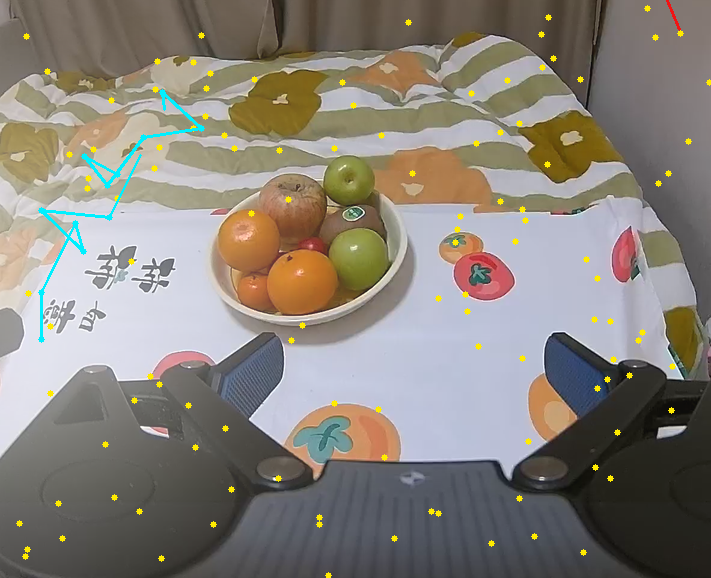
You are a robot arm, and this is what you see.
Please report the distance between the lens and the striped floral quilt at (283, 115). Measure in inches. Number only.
38.9
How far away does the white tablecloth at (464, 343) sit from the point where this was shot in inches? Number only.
14.9
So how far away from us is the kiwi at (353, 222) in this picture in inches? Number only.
16.8
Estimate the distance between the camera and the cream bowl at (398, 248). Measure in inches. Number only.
16.4
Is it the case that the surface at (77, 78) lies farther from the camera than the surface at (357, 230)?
yep
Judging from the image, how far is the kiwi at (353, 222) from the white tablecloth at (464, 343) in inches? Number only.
6.0
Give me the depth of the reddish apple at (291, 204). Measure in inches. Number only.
16.6
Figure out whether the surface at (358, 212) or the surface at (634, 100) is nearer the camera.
surface at (358, 212)
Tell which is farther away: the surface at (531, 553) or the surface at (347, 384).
surface at (347, 384)
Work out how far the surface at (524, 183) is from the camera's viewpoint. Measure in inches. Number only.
30.2
